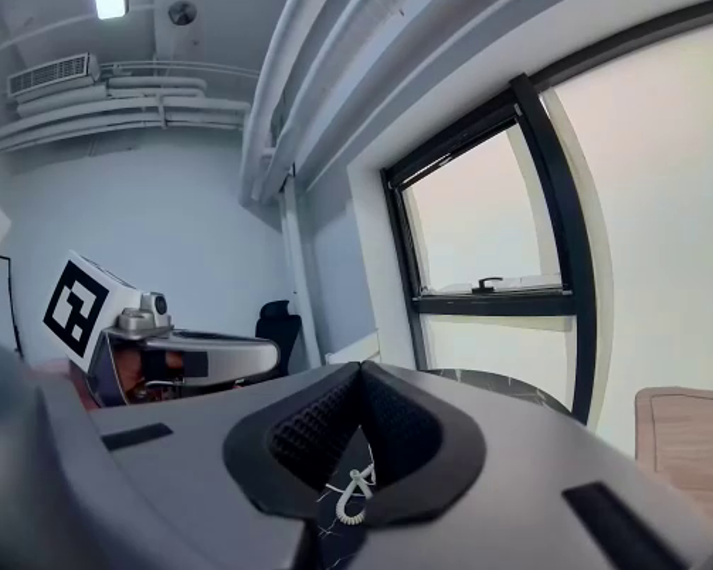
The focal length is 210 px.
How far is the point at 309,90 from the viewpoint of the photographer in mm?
732

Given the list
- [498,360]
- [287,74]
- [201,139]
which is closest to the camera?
[287,74]

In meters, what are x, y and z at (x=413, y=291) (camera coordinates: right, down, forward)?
(0.348, 0.042, 1.296)

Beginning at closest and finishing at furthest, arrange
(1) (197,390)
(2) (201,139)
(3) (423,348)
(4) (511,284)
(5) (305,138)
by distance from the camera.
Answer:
(1) (197,390)
(4) (511,284)
(5) (305,138)
(3) (423,348)
(2) (201,139)

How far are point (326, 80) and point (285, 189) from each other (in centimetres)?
104.3

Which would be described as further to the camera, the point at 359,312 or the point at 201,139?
the point at 201,139

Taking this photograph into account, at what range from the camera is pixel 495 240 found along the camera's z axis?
2.872 ft

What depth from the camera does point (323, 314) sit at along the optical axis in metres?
1.90

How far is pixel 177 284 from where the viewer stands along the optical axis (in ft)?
5.05

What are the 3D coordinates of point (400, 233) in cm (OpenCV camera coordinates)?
(27.3, -32.0, 128.6)

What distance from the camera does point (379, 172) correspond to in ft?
4.21

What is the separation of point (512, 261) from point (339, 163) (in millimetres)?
1130

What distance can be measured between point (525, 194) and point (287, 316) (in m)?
1.76

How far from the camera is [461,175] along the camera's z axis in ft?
3.06

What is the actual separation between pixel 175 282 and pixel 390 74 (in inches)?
83.25

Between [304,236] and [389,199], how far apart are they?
894 millimetres

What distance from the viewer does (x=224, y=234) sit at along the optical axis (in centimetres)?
174.6

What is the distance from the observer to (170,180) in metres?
1.49

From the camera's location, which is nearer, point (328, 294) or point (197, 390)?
point (197, 390)

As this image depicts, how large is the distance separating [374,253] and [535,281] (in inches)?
32.25

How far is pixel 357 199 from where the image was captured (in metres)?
1.17

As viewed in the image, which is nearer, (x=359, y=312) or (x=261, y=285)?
(x=359, y=312)

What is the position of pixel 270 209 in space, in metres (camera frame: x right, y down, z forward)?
(-0.859, -0.735, 1.955)
